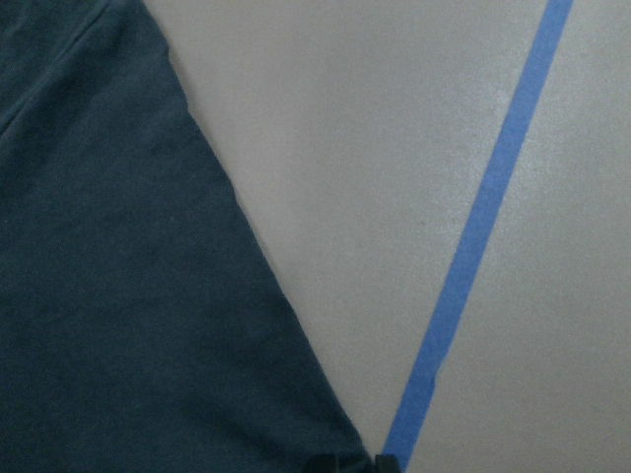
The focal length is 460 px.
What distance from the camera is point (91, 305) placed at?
179 mm

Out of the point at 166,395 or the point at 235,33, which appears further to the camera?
the point at 235,33

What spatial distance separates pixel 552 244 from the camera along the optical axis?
17.5 centimetres

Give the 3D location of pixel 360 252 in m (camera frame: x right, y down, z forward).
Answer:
(0.017, 0.007, 0.180)

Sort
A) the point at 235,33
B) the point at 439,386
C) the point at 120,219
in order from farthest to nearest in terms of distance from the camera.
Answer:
the point at 235,33 > the point at 120,219 > the point at 439,386

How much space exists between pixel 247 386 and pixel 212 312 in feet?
0.102

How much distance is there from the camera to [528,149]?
7.30 inches

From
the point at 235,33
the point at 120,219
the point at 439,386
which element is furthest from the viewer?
the point at 235,33

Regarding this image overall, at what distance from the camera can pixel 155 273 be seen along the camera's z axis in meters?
0.182

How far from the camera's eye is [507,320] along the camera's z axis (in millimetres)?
170

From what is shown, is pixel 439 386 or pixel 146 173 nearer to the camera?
pixel 439 386

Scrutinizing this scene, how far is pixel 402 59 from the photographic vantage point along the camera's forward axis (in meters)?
0.199

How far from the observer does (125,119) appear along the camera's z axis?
0.197 metres

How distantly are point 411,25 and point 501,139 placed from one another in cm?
6.6

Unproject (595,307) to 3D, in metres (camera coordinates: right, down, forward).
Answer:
(0.103, 0.027, 0.169)

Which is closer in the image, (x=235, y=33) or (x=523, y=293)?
(x=523, y=293)

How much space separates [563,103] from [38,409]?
24.0cm

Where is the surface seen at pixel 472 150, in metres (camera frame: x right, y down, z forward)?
(0.064, -0.035, 0.187)

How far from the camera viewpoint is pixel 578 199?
179mm

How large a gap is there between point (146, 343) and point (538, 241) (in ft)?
0.512

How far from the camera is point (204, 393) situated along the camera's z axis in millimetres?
169

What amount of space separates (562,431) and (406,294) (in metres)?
0.071

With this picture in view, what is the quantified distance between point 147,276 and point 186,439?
0.064m
